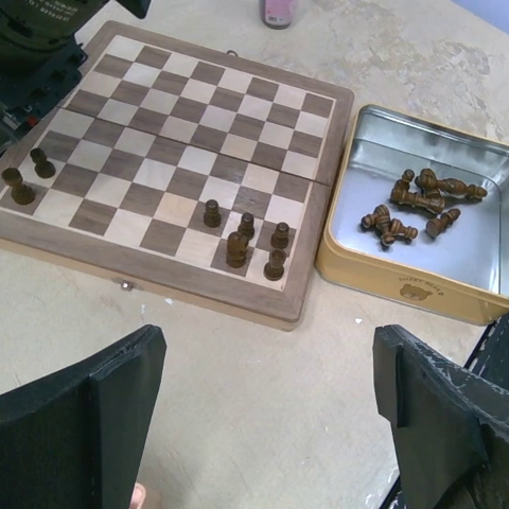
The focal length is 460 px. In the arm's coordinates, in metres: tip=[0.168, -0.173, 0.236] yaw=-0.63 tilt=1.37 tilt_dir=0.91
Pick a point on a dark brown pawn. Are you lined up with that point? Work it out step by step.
Dark brown pawn: at (21, 191)
Going straight down, the gripper lands at: (243, 446)
Error right in the picture ≈ -0.193 m
Error up in the picture ≈ 0.182 m
Picture right, in the arm's axes = (cos(yaw), sin(yaw)) = (cos(-0.63), sin(-0.63)) = (0.808, -0.589)
Picture up, in the arm's axes = (-sin(yaw), cos(yaw)) = (0.589, 0.808)
Move = error right · picture right + error up · picture up = -0.193 · (0.808, -0.589) + 0.182 · (0.589, 0.808) = (-0.049, 0.261) m
New position = tip + move = (0.168, -0.173) + (-0.049, 0.261) = (0.119, 0.088) m
Distance to move = √((-0.049)² + 0.261²) = 0.266 m
Lined up (within 0.02 m)? 0.266 ≥ 0.02, so no
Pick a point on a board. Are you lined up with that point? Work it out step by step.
Board: at (187, 126)
Going straight down, the gripper lands at: (243, 446)
Error right in the picture ≈ -0.074 m
Error up in the picture ≈ 0.286 m
Picture right, in the arm's axes = (cos(yaw), sin(yaw)) = (cos(-0.63), sin(-0.63)) = (0.808, -0.589)
Picture up, in the arm's axes = (-sin(yaw), cos(yaw)) = (0.589, 0.808)
Move = error right · picture right + error up · picture up = -0.074 · (0.808, -0.589) + 0.286 · (0.589, 0.808) = (0.109, 0.275) m
New position = tip + move = (0.168, -0.173) + (0.109, 0.275) = (0.277, 0.102) m
Distance to move = √(0.109² + 0.275²) = 0.296 m
Lined up (within 0.02 m)? 0.296 ≥ 0.02, so no
